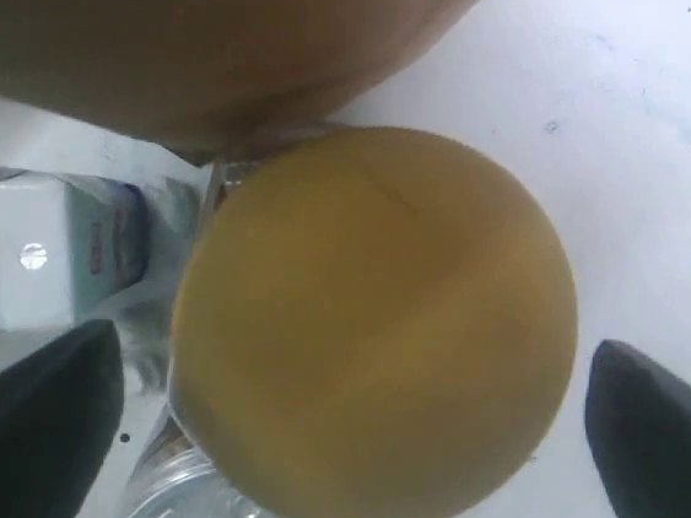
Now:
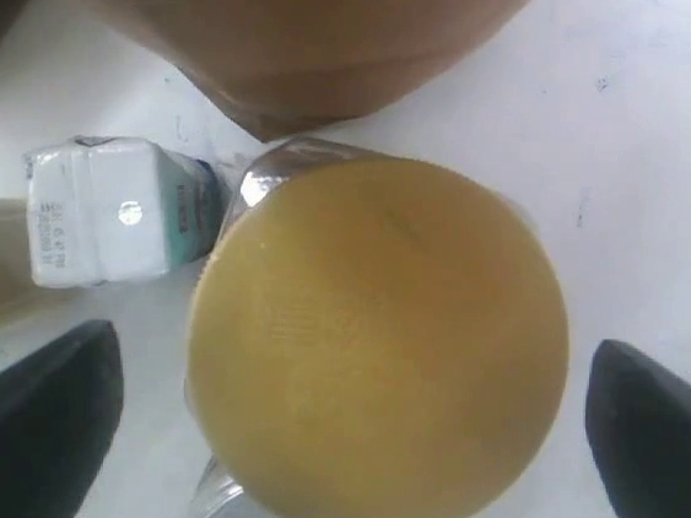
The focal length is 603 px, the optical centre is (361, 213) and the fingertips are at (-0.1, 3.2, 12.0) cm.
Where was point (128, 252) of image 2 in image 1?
[28, 299]
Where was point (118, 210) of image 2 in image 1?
[19, 253]
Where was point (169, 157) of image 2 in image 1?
[85, 192]
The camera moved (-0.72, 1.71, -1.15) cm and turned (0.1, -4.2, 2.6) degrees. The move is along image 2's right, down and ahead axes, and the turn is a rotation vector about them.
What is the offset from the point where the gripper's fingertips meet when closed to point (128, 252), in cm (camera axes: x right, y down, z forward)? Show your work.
Match in image 1: (28, 299)
Lens distortion: small
With the camera's turn undone = (28, 299) rotated by (-0.1, 4.2, -2.6) degrees = (87, 310)
Disparity in y = 310 − 252 = 58 px
Pixels from centre = 310 − 213 = 97 px
Depth = (focal length × move down − pixels from centre × move ahead) / disparity = (603 × 1.71 − 97 × (-1.15)) / 58 = (1031.13 − (-111.55)) / 58 = 1142.68 / 58 = 19.7 cm
Right of the camera = (x − centre x) × depth / focal length = (128 − 361) × 19.7 / 603 = -7.6 cm
Down from the camera = (y − centre y) × depth / focal length = (252 − 213) × 19.7 / 603 = 1.3 cm
Offset = (right, down, depth) − fingertips = (-7.6, 1.3, 19.7) − (-0.1, 3.2, 12.0) = (-7.5, -1.9, 7.7) cm
Would closing now pinch that exact spot? no
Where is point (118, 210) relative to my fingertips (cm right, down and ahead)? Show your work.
Match in image 1: (19, 253)
Lens distortion: small
With the camera's turn undone = (19, 253) rotated by (-0.1, 4.2, -2.6) degrees = (77, 266)
Disparity in y = 266 − 210 = 56 px
Pixels from centre = 266 − 213 = 53 px
Depth = (focal length × move down − pixels from centre × move ahead) / disparity = (603 × 1.71 − 53 × (-1.15)) / 56 = (1031.13 − (-60.95)) / 56 = 1092.08 / 56 = 19.5 cm
Right of the camera = (x − centre x) × depth / focal length = (118 − 361) × 19.5 / 603 = -7.9 cm
Down from the camera = (y − centre y) × depth / focal length = (210 − 213) × 19.5 / 603 = -0.1 cm
Offset = (right, down, depth) − fingertips = (-7.9, -0.1, 19.5) − (-0.1, 3.2, 12.0) = (-7.8, -3.3, 7.5) cm
Would closing now pinch that exact spot? no
